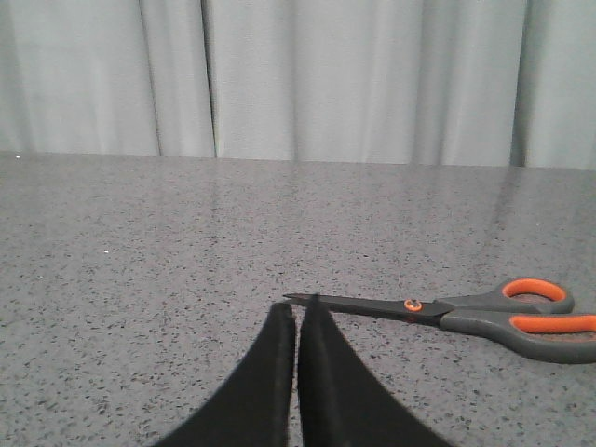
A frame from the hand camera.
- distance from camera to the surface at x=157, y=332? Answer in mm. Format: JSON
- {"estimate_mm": 264}
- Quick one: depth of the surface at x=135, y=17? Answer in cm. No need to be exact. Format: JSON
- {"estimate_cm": 54}
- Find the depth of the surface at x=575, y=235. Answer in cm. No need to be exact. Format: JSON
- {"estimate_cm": 42}
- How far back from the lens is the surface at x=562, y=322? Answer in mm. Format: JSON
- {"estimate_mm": 278}
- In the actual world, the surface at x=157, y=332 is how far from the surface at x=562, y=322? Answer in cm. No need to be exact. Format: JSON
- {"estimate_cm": 24}
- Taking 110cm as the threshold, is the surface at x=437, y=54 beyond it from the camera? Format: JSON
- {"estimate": false}
